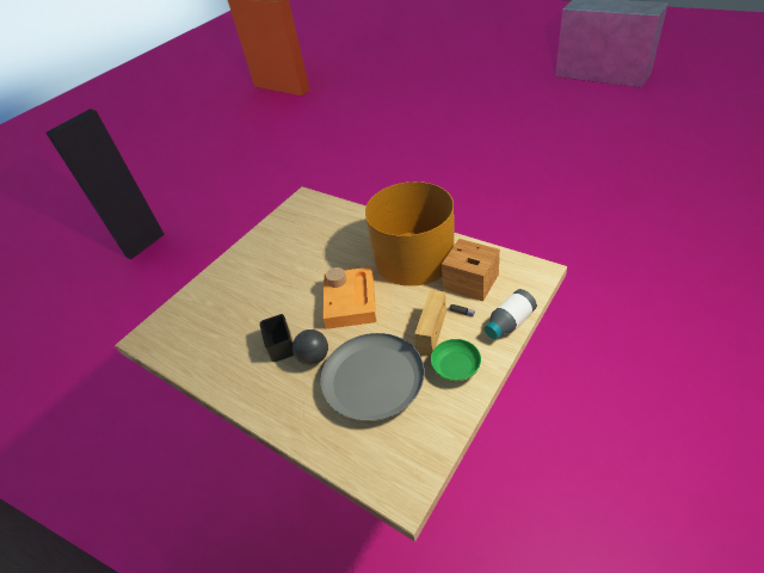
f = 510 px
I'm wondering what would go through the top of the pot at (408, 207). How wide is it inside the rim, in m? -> About 0.177 metres.
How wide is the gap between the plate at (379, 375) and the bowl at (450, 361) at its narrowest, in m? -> About 0.014 metres.
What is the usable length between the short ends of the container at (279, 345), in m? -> About 0.067 metres.
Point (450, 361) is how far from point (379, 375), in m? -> About 0.131 metres.
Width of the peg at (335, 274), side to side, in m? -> About 0.039 metres.
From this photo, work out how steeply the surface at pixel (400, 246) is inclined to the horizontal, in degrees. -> About 89 deg.
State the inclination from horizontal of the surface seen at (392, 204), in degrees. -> About 89 deg.
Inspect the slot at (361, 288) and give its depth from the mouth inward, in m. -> About 0.011 metres.
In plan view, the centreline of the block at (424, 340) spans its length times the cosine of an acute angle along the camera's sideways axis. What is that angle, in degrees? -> About 72 deg.
